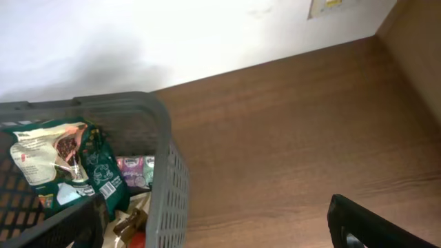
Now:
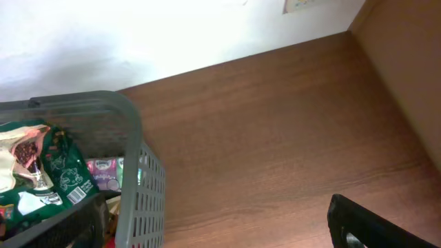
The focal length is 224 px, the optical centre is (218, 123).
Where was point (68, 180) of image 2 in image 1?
[100, 174]
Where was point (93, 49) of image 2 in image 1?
[125, 54]
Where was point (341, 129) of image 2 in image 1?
[367, 135]
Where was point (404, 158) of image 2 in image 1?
[437, 167]
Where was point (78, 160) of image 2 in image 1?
[110, 157]
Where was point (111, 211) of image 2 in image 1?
[137, 206]
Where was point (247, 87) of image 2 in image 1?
[269, 92]
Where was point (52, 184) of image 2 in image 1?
[87, 178]
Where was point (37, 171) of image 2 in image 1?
[75, 164]
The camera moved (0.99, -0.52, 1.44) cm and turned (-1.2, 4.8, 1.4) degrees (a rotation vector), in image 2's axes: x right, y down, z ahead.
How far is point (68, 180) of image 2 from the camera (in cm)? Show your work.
Match in image 1: (100, 174)
Lens distortion: small
With the camera's turn undone = (100, 174) rotated by (1.2, -4.8, -1.4) degrees = (77, 175)
Disparity in x = 77 − 68 = 9 px, too small to triangulate
Estimated depth ≈ 42.1 cm
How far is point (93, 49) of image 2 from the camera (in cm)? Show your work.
Match in image 1: (125, 54)
Lens distortion: small
With the camera's turn undone = (125, 54) rotated by (1.2, -4.8, -1.4) degrees = (100, 49)
Disparity in x = 100 − 93 = 7 px, too small to triangulate
Estimated depth ≈ 51.4 cm
